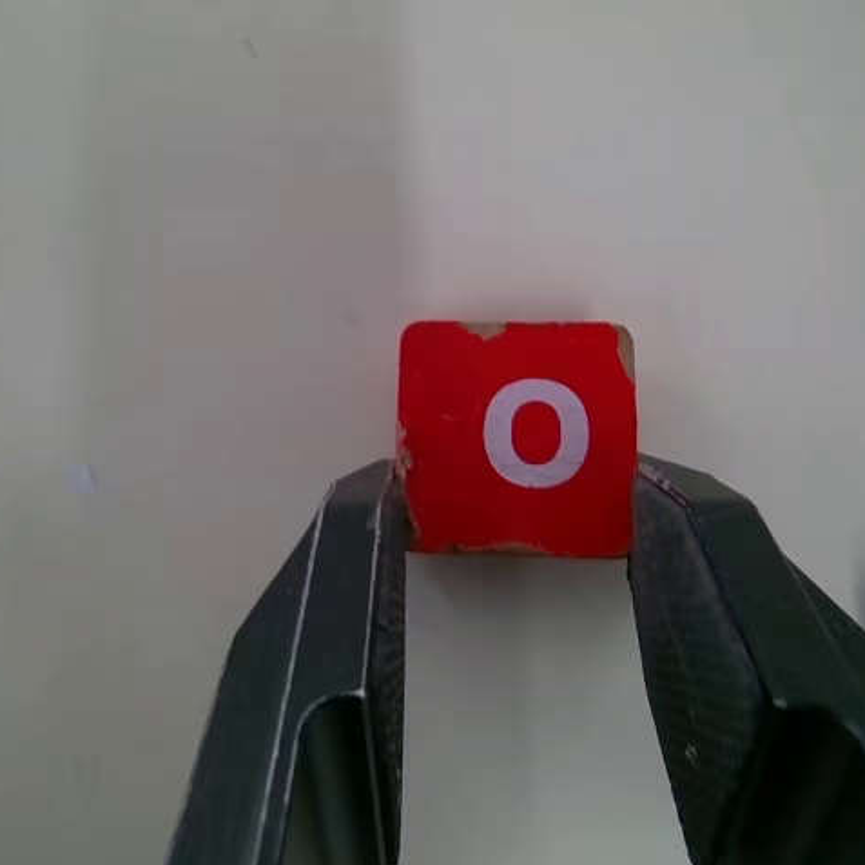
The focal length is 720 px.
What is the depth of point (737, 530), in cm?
7.3
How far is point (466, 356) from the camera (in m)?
0.100
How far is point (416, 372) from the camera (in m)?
0.100
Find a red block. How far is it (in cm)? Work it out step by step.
Location: (517, 412)
Endpoints: (399, 437), (634, 440)
Size in the image = √((634 - 399)² + (440 - 437)²) = 235 px
True size ≈ 3.2 cm
Distance = focal length · true size / size in the image = 720 · 3.2 / 235 = 9.8 cm
